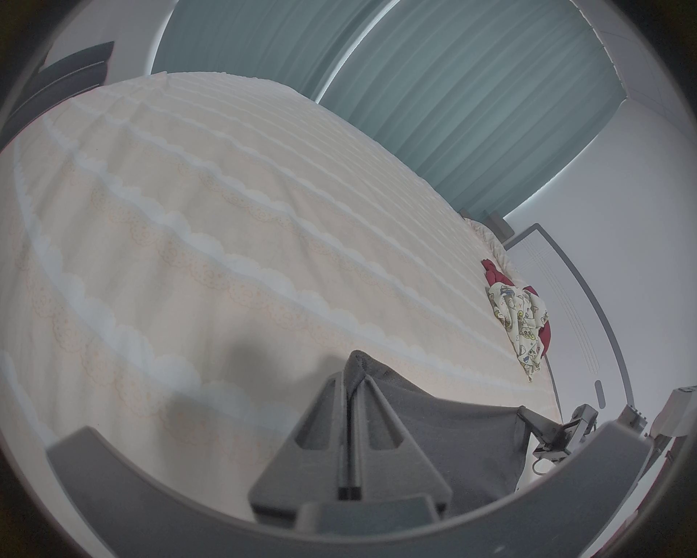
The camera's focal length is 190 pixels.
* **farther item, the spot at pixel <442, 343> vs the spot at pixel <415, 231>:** the spot at pixel <415, 231>
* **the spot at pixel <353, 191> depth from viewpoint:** 29 centimeters
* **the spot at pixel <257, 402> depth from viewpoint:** 8 centimeters
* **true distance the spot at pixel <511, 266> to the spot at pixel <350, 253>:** 112 centimeters
